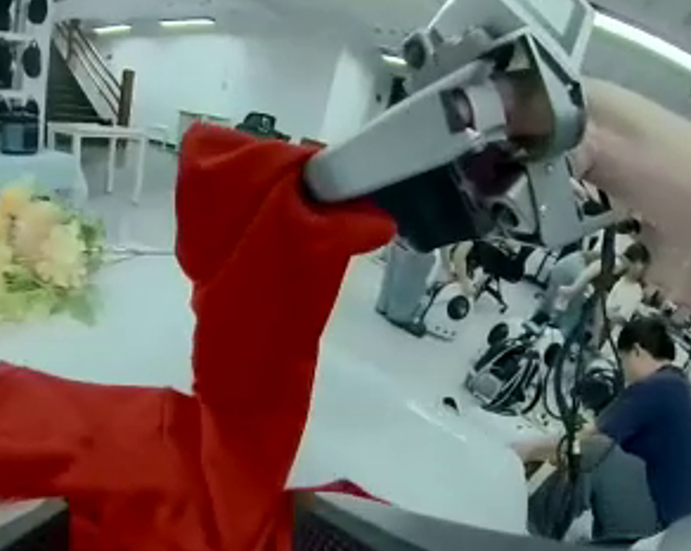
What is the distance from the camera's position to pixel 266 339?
168 mm

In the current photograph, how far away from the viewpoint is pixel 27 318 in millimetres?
247

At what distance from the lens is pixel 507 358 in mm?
2105

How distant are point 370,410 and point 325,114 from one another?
5451 millimetres

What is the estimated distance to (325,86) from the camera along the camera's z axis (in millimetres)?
5114

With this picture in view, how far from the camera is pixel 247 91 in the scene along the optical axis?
5.45 meters

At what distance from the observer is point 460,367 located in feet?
8.22

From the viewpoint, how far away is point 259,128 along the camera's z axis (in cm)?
335.0

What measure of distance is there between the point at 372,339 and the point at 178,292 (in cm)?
203.8

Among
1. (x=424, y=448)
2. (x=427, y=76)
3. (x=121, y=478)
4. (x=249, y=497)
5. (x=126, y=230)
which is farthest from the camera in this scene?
(x=126, y=230)

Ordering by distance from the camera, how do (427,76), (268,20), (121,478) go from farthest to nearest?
(268,20), (427,76), (121,478)

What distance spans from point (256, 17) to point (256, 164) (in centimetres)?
646.4

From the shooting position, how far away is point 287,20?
196.22 inches

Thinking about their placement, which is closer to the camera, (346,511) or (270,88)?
(346,511)

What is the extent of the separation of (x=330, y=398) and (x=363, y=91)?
6.56 meters

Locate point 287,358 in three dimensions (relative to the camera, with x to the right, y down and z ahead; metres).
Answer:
(-0.027, 0.040, 0.172)

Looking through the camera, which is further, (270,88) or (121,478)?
(270,88)

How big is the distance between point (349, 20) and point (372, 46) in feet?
3.29

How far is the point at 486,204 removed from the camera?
218 millimetres

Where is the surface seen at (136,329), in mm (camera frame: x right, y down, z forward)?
(-207, 53, 313)

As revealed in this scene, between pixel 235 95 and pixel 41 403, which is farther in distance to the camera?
pixel 235 95

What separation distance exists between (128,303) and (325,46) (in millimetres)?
5703

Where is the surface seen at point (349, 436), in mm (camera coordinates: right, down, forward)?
(10, 140, 307)
